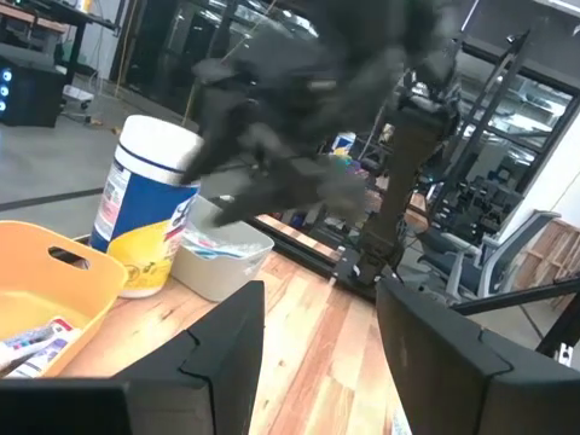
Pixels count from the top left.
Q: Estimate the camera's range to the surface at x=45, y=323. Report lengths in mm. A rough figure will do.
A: I'd estimate 391 millimetres.
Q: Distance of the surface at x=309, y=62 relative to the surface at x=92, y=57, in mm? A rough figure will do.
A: Around 5181 millimetres.
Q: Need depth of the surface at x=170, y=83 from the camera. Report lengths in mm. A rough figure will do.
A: Around 4977 millimetres.
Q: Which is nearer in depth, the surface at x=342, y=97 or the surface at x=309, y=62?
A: The surface at x=309, y=62, by the look of it.
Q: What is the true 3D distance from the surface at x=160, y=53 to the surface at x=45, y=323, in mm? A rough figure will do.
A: I'd say 5223 millimetres.
